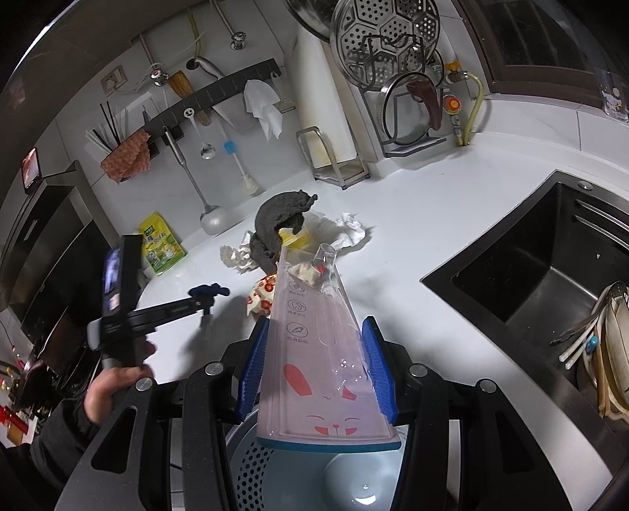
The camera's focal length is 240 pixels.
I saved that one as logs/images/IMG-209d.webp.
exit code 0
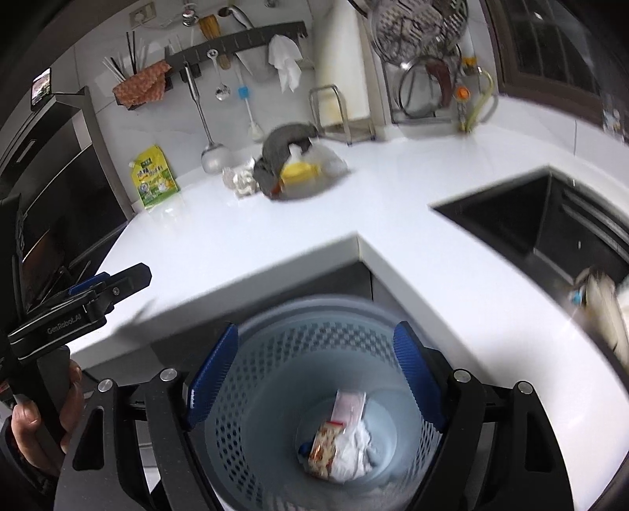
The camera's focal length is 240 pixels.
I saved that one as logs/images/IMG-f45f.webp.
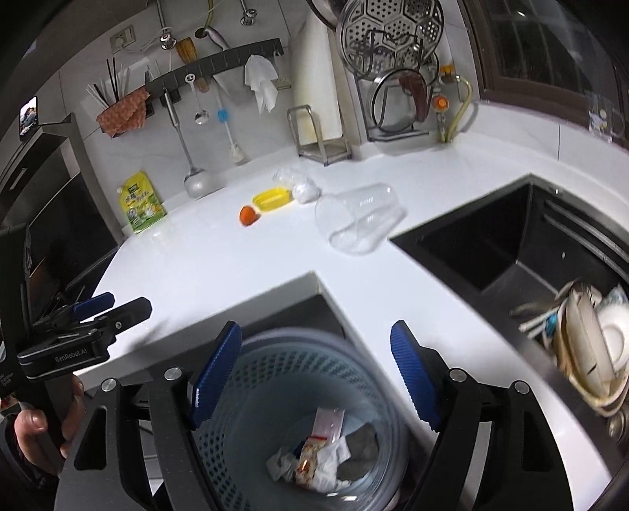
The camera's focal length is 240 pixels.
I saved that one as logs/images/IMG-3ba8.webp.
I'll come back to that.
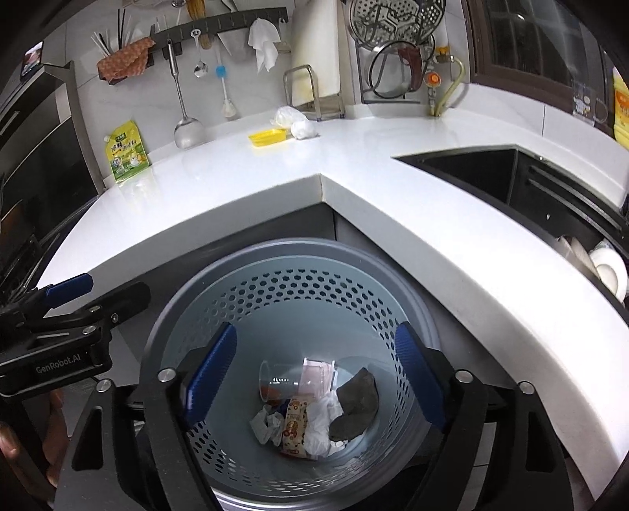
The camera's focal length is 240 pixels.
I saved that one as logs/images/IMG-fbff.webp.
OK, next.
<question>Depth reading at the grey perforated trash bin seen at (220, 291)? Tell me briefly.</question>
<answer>About 10.7 inches from the camera.</answer>
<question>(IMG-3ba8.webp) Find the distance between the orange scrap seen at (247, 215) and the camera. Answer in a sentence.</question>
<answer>I'd estimate 15.7 inches.</answer>
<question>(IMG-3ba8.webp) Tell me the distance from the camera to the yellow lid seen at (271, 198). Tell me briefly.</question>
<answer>Somewhere near 18.0 inches.</answer>
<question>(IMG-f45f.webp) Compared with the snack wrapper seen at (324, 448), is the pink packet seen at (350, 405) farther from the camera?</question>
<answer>Yes.</answer>
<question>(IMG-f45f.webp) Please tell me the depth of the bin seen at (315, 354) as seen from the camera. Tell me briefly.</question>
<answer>13.0 inches, roughly.</answer>
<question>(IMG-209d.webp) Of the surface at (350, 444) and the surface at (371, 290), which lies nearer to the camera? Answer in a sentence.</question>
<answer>The surface at (350, 444) is the nearer one.</answer>
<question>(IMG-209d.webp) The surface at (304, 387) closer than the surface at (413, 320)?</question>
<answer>Yes.</answer>
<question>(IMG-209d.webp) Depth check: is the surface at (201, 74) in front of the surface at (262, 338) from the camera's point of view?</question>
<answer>No.</answer>
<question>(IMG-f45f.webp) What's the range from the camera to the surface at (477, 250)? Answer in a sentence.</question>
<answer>I'd say 7.4 inches.</answer>
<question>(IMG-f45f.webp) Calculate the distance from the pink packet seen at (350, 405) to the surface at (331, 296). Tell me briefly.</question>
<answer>About 9.8 inches, straight-line.</answer>
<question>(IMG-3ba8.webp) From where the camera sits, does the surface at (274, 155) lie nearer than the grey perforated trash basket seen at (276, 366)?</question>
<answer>No.</answer>
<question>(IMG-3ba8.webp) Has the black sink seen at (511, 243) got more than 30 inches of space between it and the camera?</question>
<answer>No.</answer>
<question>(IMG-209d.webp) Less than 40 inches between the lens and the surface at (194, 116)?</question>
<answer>Yes.</answer>
